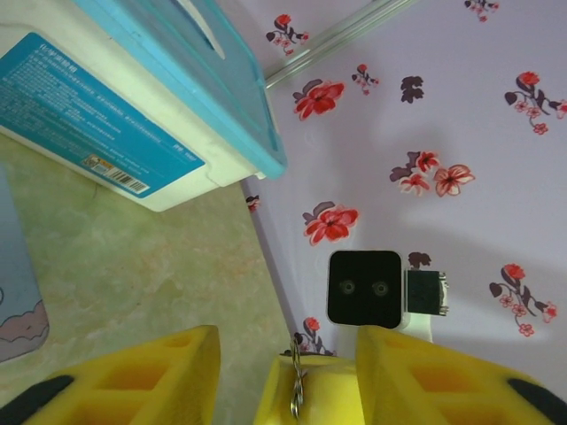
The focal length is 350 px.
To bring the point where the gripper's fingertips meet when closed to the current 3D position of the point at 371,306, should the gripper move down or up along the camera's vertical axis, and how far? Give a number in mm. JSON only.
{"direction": "down", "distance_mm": 21}

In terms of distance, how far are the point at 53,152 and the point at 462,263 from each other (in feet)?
2.055

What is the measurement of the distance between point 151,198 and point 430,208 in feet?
1.609

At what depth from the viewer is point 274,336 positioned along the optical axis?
1.927 ft

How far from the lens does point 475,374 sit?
0.215 feet

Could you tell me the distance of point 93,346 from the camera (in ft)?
0.997

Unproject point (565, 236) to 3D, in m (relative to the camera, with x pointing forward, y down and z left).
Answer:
(0.562, 0.040, -0.460)

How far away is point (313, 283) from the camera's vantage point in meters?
0.715

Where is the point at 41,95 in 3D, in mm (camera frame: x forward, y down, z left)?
(279, -95, 196)

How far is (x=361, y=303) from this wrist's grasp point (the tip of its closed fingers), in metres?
0.105

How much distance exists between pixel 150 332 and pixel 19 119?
0.233 m

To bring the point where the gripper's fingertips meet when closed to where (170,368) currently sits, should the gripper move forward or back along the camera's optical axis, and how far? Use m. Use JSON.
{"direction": "back", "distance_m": 0.027}

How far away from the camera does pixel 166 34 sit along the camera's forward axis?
0.269 metres

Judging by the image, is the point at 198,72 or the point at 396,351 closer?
the point at 396,351

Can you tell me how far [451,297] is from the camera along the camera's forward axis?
614 millimetres

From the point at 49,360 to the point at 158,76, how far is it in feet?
0.769

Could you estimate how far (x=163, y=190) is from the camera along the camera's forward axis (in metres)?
0.408

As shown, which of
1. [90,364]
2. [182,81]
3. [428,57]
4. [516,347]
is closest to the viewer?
[90,364]

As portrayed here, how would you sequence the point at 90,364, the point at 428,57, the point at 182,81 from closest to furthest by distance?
the point at 90,364
the point at 182,81
the point at 428,57

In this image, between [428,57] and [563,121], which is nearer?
[563,121]

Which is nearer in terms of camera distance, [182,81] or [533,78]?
[182,81]

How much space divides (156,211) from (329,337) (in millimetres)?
431

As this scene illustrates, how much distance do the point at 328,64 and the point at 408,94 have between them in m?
0.192

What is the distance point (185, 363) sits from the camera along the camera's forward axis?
0.229 feet

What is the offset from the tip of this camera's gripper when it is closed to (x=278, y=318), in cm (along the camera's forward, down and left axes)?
(53.8, 16.4, 1.0)

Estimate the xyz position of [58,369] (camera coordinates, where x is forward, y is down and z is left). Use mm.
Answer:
(271, 124, 177)

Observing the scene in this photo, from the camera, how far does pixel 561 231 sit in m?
0.565
